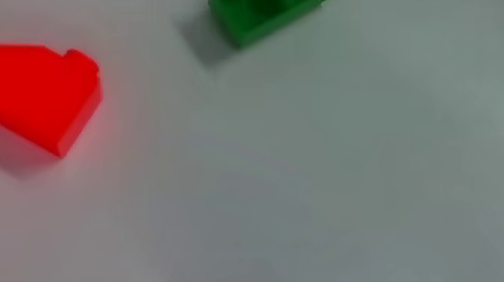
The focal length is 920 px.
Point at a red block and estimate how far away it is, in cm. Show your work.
Location: (41, 93)
Endpoints: (1, 123), (42, 47)
Size in pixels = √((42 − 1)² + (123 − 47)²) = 86 px
Physical size ≈ 2.0 cm
Depth = focal length × physical size / size in pixels = 920 × 2.0 / 86 = 21.4 cm
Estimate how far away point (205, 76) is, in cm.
24.2
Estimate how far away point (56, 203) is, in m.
0.226
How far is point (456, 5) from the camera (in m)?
0.259
